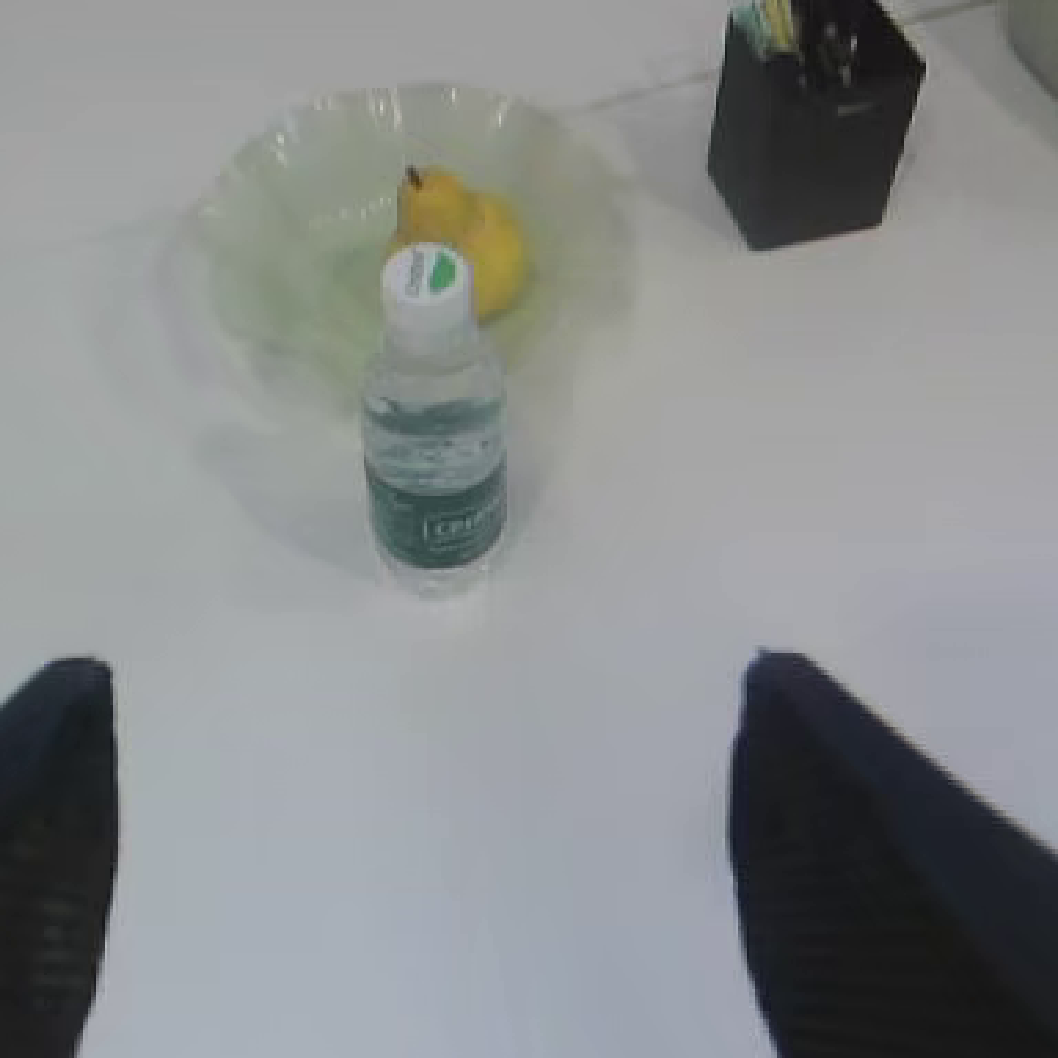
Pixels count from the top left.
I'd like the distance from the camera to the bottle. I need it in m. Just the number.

0.503

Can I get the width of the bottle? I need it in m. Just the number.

0.055

